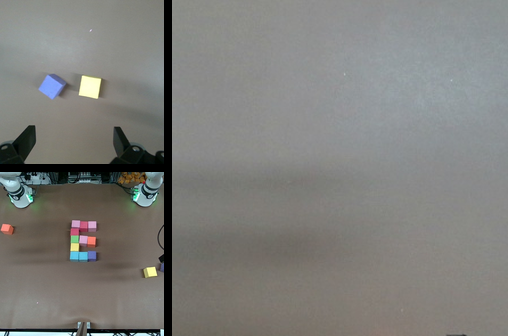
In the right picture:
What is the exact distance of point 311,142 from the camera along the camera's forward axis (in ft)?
1.900

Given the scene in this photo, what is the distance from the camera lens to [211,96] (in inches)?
22.75

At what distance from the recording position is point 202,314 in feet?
2.008

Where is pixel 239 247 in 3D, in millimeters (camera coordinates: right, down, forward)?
(-136, 109, 599)

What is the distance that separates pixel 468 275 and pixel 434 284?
4.8cm

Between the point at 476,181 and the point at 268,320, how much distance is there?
343 mm

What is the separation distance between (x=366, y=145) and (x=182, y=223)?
0.270 metres

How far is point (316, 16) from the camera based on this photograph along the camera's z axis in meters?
0.561

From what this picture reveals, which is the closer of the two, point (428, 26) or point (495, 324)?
point (428, 26)

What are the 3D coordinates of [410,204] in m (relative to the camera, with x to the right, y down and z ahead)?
(0.094, 0.049, 0.583)

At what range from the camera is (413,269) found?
1.945 feet

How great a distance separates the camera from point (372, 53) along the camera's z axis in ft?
1.847

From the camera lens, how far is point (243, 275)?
1.979 feet

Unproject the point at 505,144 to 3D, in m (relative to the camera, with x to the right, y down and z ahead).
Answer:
(0.215, -0.031, 0.569)

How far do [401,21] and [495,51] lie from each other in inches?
4.89

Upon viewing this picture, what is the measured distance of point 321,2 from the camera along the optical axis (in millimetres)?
559

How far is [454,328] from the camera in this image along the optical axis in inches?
23.63

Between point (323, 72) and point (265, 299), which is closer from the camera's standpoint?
point (323, 72)

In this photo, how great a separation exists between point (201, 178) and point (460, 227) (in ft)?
1.157

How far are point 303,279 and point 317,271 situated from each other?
0.073 ft
